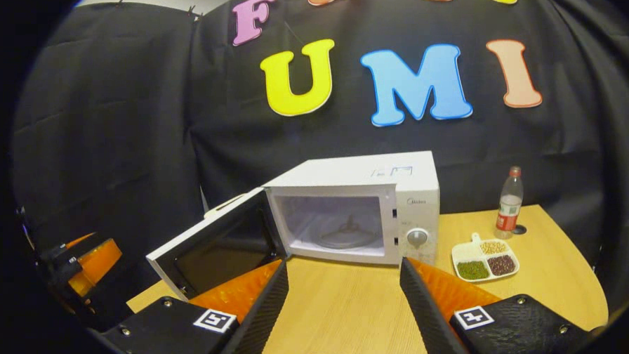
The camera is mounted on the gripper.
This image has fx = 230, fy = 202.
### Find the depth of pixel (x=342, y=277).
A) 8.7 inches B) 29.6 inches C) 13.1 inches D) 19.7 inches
D)

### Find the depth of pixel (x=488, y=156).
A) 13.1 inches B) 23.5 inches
B)

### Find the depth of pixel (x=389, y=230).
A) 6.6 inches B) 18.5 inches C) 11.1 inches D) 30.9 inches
B)

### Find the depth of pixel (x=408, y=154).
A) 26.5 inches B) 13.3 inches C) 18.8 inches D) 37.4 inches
A)

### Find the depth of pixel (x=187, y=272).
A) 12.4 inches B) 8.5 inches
A)

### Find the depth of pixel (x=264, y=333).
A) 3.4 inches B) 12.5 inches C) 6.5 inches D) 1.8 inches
A)

